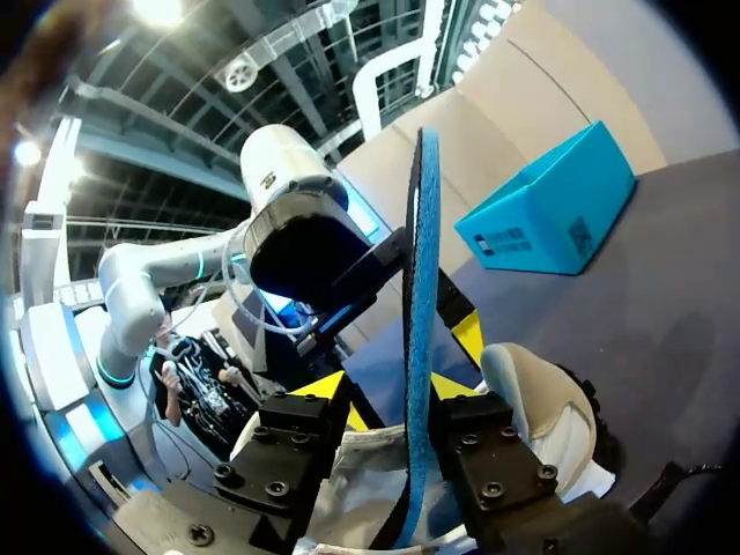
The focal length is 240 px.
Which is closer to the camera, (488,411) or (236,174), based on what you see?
(488,411)

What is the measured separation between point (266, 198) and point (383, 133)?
2.050m

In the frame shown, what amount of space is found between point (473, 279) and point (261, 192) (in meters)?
0.548

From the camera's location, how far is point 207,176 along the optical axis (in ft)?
12.252

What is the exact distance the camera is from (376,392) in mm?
448

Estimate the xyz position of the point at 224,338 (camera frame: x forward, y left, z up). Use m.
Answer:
(2.409, 1.944, -0.648)

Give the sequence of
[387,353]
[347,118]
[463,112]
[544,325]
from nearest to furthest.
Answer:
[544,325] < [387,353] < [463,112] < [347,118]

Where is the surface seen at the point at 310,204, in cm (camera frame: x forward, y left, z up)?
(13.2, 4.5, 4.7)

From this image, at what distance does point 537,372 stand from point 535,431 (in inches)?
1.00

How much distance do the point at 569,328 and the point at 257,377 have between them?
2.690m

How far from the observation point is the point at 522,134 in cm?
162.3

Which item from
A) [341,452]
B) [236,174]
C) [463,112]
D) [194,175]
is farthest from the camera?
[236,174]

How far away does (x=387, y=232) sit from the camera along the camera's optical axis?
1934 millimetres

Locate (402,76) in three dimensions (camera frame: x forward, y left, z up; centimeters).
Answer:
(439.2, -39.9, 512.5)

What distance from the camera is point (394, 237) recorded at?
0.545ft

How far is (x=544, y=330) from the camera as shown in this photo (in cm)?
24.5

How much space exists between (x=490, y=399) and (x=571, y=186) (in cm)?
32.8

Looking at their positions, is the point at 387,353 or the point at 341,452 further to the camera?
the point at 387,353

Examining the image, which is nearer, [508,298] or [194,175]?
[508,298]

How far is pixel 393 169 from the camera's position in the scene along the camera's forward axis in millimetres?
1872

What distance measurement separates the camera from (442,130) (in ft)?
5.866

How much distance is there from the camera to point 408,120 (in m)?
1.795
